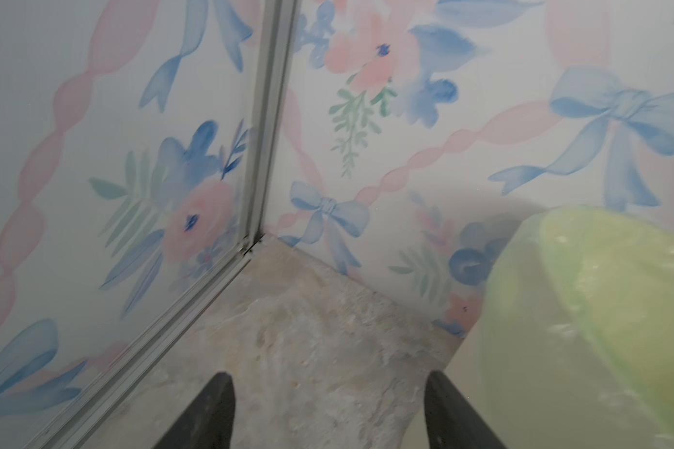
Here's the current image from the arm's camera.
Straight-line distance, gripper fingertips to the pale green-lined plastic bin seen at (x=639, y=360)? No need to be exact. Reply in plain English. Approximately 388 millimetres.
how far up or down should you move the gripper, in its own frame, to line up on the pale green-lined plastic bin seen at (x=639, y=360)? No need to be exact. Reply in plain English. Move 187 millimetres down.
